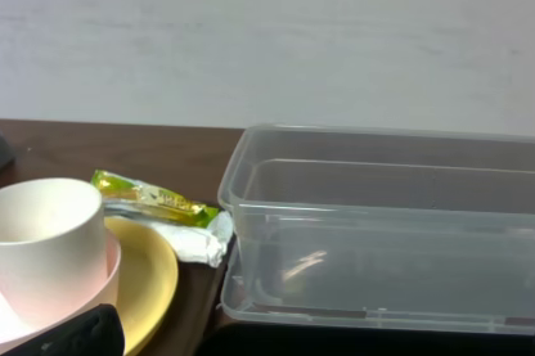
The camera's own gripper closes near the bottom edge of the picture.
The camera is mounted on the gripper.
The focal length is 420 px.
<question>Give the straight-line distance between the yellow plate seen at (148, 284) and the tool tip.</question>
<answer>257 millimeters, roughly.</answer>
<question>Where's the white cup seen at (62, 278) relative to the claw, left or right?</question>
<answer>Should be left.</answer>
<question>In gripper-forward terms, how far away is the white cup seen at (62, 278) from the tips?</question>
<answer>133 millimeters along the approach axis.</answer>
